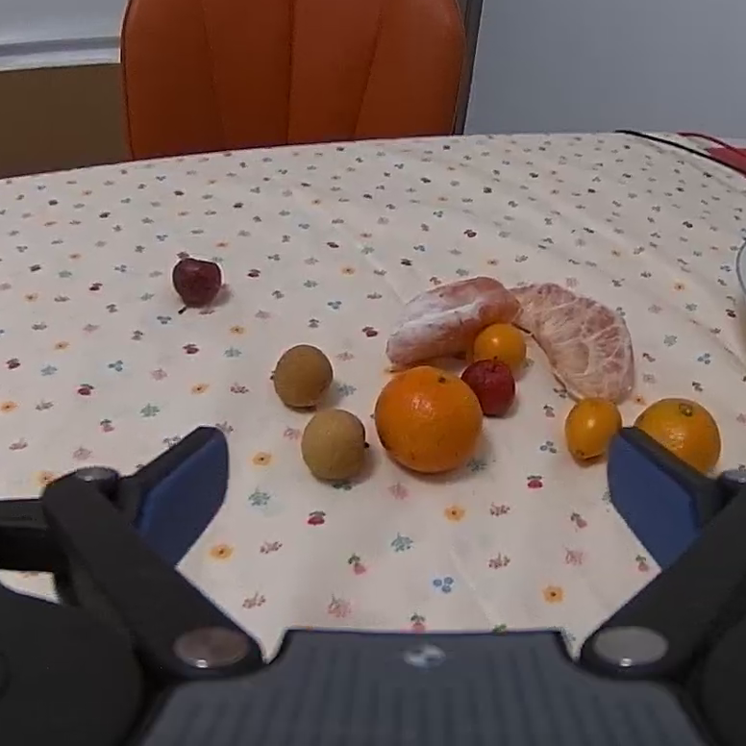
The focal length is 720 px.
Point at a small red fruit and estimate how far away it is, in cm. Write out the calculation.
Location: (491, 383)
Endpoints: (478, 360), (508, 409)
Span in the image = sqrt((508 - 478)**2 + (409 - 360)**2) = 57 px
True span ~ 2.6 cm
Depth = focal length * true span / span in the image = 720 * 2.6 / 57 = 32.8 cm
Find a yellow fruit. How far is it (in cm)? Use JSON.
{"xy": [683, 426], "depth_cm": 27.2}
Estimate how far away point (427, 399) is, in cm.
27.2
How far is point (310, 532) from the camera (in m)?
0.246
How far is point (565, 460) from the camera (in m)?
0.292
